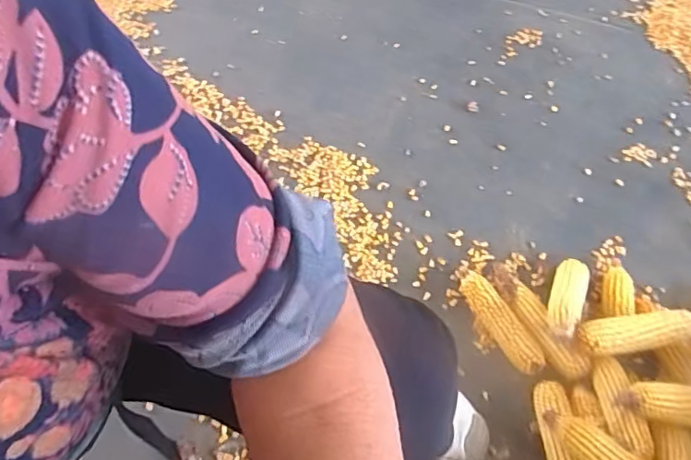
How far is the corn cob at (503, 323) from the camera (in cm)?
78.6
